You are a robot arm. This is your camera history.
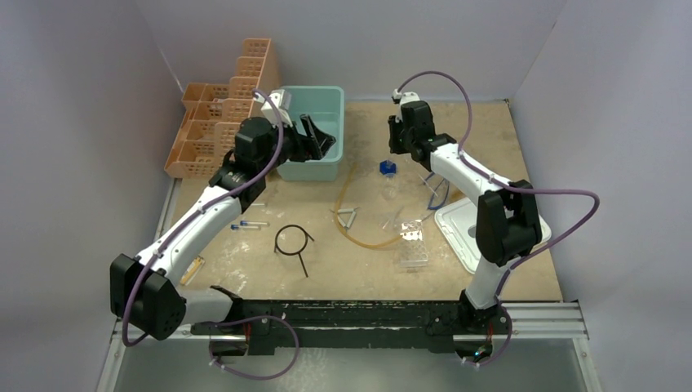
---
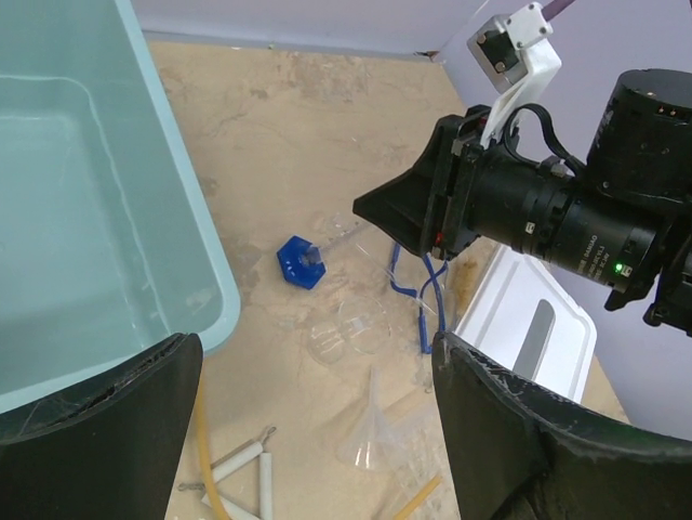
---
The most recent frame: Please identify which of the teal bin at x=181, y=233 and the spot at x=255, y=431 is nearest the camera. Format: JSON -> {"answer": "teal bin at x=181, y=233"}
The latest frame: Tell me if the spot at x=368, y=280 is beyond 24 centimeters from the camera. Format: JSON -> {"answer": true}
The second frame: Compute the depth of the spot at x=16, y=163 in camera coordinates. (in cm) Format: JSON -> {"answer_cm": 37.9}
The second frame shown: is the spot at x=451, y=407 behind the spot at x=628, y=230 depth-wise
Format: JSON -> {"answer": false}
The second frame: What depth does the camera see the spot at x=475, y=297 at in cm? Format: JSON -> {"answer_cm": 60.8}
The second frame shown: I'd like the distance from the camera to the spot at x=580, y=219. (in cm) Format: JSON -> {"answer_cm": 26.8}
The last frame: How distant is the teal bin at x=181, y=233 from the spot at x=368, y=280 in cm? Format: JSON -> {"answer_cm": 27.0}
